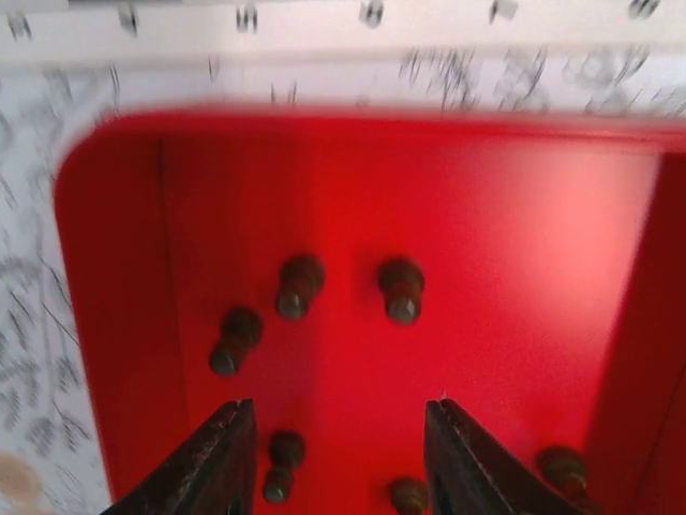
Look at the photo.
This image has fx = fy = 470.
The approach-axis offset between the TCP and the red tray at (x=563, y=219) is 2.7 in.
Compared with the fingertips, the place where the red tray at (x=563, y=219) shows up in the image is higher.
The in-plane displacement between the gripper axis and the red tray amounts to 2.8 in right and 0.8 in up.
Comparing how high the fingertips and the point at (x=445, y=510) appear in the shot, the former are higher.
